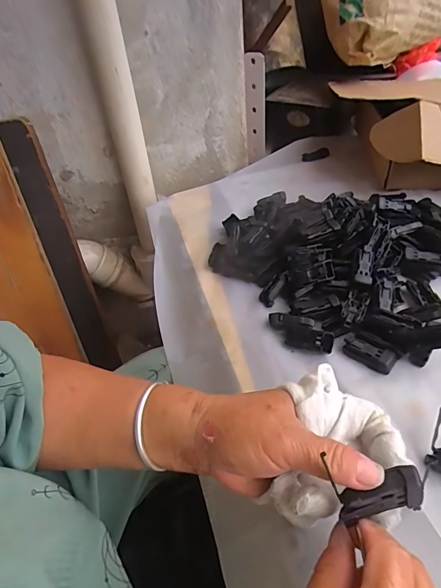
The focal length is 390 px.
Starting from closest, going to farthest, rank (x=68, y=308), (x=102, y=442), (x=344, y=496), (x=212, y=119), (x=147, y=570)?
1. (x=344, y=496)
2. (x=102, y=442)
3. (x=147, y=570)
4. (x=212, y=119)
5. (x=68, y=308)

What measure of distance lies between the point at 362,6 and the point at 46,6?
469mm

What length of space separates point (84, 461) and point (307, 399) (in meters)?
0.18

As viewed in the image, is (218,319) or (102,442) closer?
(102,442)

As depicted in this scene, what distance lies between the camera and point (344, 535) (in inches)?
8.64

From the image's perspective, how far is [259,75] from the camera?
66.2 centimetres

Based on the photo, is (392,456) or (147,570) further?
(147,570)

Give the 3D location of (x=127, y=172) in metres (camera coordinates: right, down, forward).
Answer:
(-0.159, -0.208, 0.664)

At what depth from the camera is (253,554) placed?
0.29 m

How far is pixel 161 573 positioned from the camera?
1.345ft

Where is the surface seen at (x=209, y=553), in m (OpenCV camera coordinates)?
(-0.012, 0.275, 0.411)

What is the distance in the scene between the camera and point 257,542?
0.29 meters

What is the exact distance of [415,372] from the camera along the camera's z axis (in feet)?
1.18

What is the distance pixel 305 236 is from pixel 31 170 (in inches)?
17.56

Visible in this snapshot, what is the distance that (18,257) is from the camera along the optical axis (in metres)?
0.64

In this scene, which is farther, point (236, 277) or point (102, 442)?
point (236, 277)

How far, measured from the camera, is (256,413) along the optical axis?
0.24m

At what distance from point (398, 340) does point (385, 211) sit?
228 millimetres

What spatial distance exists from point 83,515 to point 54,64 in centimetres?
63.3

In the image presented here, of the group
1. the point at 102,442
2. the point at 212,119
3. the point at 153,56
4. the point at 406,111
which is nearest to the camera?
the point at 102,442

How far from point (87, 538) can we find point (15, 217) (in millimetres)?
507

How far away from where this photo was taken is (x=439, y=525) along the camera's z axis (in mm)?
265

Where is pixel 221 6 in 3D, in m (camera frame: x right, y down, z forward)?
(0.002, -0.424, 0.572)
